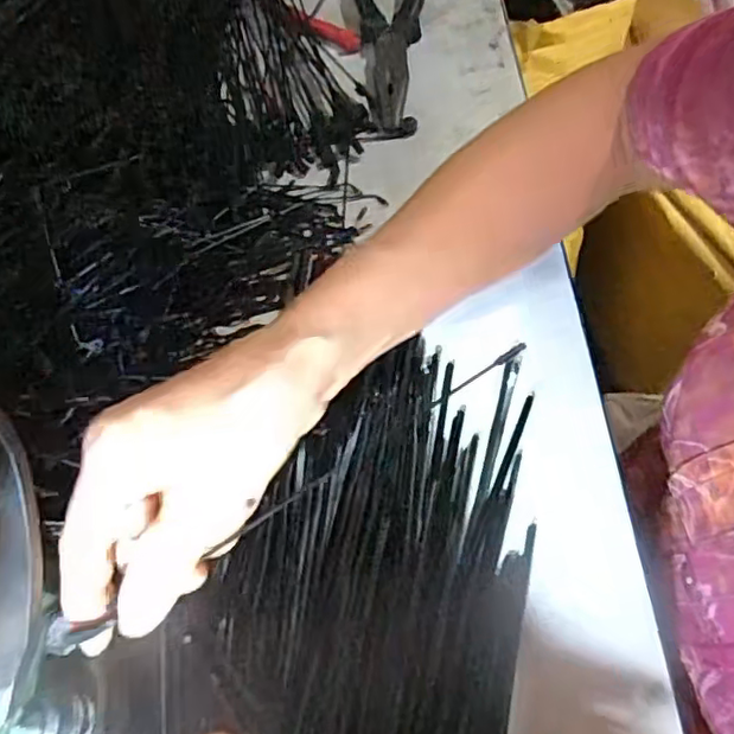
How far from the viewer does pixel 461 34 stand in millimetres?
447

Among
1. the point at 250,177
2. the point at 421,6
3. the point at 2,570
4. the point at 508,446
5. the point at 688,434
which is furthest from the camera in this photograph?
the point at 421,6

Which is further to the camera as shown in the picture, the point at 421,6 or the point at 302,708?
the point at 421,6

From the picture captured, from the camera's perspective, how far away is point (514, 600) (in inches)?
12.00

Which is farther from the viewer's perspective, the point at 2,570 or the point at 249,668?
the point at 249,668

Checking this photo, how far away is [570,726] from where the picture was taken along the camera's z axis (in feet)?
0.93

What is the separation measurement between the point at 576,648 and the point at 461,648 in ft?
0.15

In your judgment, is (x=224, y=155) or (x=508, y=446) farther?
(x=224, y=155)

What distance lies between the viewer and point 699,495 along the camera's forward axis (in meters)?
0.27

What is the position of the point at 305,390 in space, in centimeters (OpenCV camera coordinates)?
(-2.2, 0.7, 26.0)

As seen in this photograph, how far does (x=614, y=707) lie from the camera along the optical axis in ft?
0.93

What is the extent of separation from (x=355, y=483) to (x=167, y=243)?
16.3 cm

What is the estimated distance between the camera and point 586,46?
63.9cm

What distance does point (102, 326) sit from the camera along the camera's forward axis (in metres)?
0.36

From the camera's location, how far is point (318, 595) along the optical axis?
1.043 ft

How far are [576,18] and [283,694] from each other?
62.6 cm

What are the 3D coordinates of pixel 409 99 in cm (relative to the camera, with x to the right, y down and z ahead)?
(2.8, -17.0, 42.0)

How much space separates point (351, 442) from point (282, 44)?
0.930 ft

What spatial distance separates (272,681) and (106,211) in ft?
0.79

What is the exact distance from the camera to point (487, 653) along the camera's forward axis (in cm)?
29.9

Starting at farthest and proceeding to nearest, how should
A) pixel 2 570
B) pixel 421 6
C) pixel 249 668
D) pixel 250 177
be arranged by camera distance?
pixel 421 6
pixel 250 177
pixel 249 668
pixel 2 570

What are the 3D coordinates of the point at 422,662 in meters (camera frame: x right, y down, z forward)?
(0.024, 0.119, 0.301)

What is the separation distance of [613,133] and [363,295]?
0.462 feet
